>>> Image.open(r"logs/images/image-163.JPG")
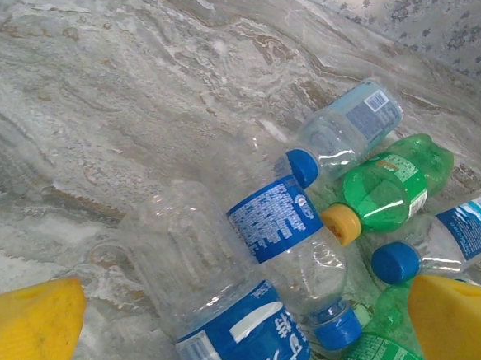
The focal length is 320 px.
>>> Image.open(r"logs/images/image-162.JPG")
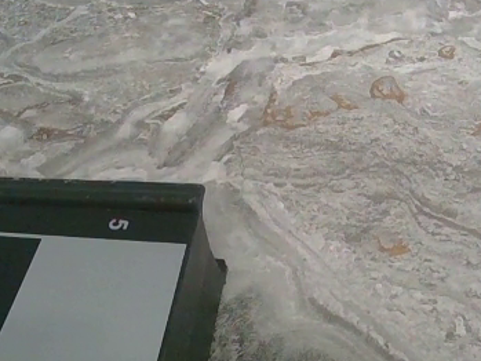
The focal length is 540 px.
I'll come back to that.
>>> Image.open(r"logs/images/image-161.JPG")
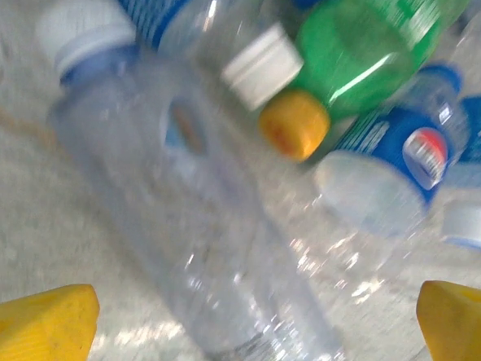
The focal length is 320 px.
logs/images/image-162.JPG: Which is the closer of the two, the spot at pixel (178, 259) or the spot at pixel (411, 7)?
The spot at pixel (178, 259).
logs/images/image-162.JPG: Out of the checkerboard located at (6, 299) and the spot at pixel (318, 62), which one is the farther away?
The spot at pixel (318, 62).
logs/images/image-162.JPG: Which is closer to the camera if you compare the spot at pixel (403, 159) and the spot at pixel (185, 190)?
The spot at pixel (185, 190).
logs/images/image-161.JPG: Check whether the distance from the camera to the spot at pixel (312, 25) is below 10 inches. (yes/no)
Yes.
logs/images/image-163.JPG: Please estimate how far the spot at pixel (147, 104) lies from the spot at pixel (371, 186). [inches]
7.7 inches.
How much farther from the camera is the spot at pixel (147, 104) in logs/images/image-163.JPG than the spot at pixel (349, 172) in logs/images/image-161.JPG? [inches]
4.7 inches.
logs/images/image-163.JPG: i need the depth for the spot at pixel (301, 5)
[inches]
17.3 inches.
